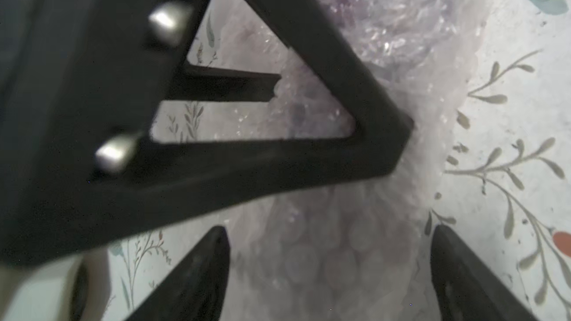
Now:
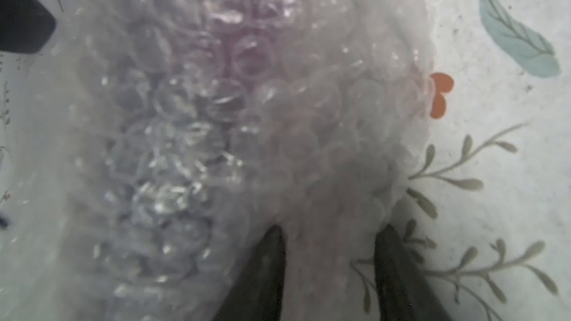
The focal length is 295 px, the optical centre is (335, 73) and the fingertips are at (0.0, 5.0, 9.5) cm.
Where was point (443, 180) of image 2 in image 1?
[475, 97]
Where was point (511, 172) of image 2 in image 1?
[529, 87]
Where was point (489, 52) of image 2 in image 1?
out of view
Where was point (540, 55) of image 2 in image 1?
out of view
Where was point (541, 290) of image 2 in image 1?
[552, 176]
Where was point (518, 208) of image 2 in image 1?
[534, 114]
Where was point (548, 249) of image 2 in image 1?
[557, 143]
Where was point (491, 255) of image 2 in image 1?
[512, 153]
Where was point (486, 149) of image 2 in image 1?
[510, 72]
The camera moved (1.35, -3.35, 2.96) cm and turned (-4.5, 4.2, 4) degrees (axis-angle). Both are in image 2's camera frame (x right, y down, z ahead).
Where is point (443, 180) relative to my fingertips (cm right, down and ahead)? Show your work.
Same point in image 1: (475, 97)
Lens distortion: small
With the camera's turn undone = (475, 97) rotated by (4.5, -4.2, -4) degrees = (450, 65)
Parallax in y = 65 - 180 = -115 px
Pixels from centre = 65 - 73 = -8 px
Depth = (focal length * move down - pixels from centre * move ahead) / parallax = (295 * (-3.35) - (-8) * 2.96) / (-115) = (-988.25 - (-23.68)) / (-115) = -964.57 / (-115) = 8.4 cm
Right of the camera ≈ 3.1 cm
Down from the camera ≈ 2.8 cm
From the fingertips = (right, down, depth) - fingertips = (3.1, 2.8, 8.4) - (0.0, 5.0, 9.5) = (3.1, -2.2, -1.1) cm
Between the fingers? no
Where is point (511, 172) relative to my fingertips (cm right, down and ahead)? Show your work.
Same point in image 1: (529, 87)
Lens distortion: small
With the camera's turn undone = (529, 87) rotated by (4.5, -4.2, -4) degrees = (499, 51)
Parallax in y = 51 - 172 = -121 px
Pixels from centre = 51 - 73 = -22 px
Depth = (focal length * move down - pixels from centre * move ahead) / parallax = (295 * (-3.35) - (-22) * 2.96) / (-121) = (-988.25 - (-65.12)) / (-121) = -923.13 / (-121) = 7.6 cm
Right of the camera ≈ 4.6 cm
Down from the camera ≈ 2.4 cm
From the fingertips = (right, down, depth) - fingertips = (4.6, 2.4, 7.6) - (0.0, 5.0, 9.5) = (4.6, -2.6, -1.9) cm
Between the fingers? no
